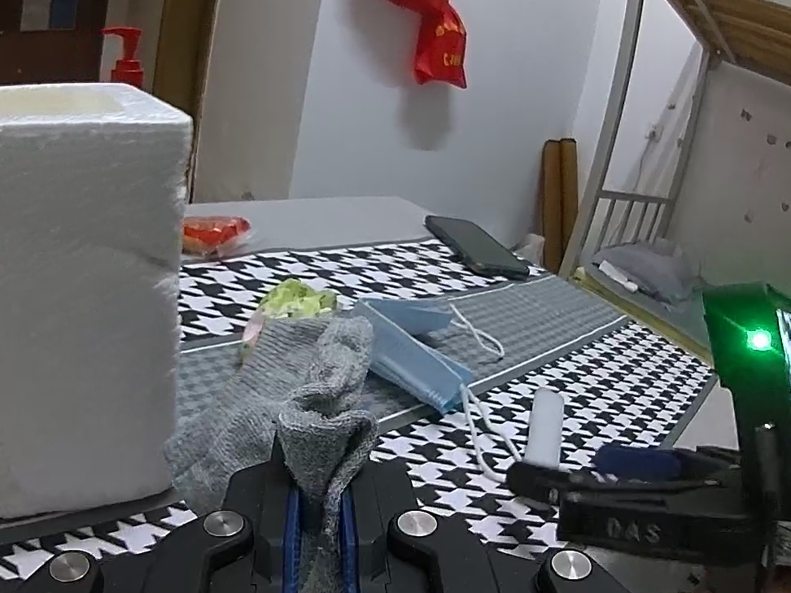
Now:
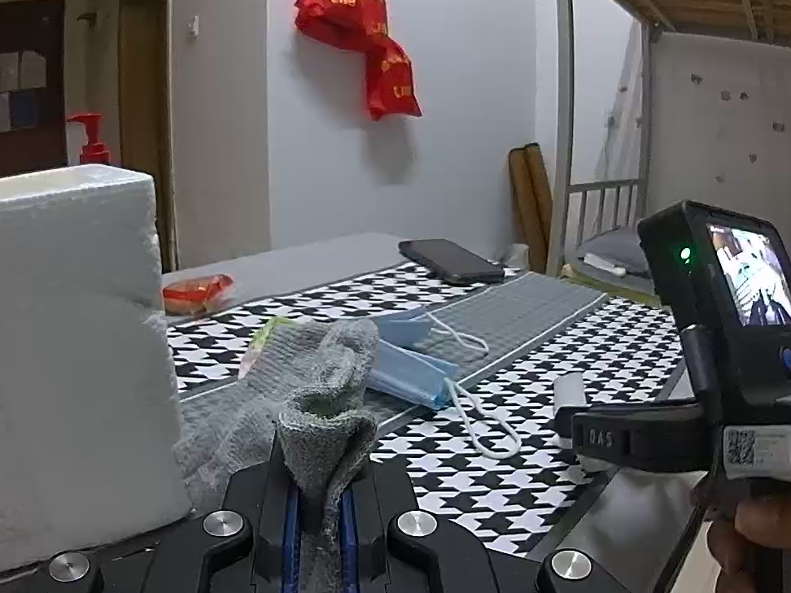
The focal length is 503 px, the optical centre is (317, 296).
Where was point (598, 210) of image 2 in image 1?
[623, 220]
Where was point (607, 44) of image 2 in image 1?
[666, 59]
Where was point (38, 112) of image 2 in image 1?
[78, 16]
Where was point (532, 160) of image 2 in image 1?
[566, 155]
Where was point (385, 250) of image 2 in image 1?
[410, 221]
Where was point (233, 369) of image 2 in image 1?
[238, 326]
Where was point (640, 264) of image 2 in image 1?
[653, 285]
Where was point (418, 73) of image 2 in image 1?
[471, 45]
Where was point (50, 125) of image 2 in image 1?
[88, 31]
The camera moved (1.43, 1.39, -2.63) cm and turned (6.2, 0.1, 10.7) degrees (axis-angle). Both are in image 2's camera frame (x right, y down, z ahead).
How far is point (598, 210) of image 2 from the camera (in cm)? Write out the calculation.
Same point in image 1: (623, 220)
Lens distortion: too large to triangulate
Estimated depth ≈ 172.2 cm
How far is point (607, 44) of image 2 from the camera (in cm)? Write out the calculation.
Same point in image 1: (666, 59)
Lens distortion: too large to triangulate
Estimated depth ≈ 190.1 cm
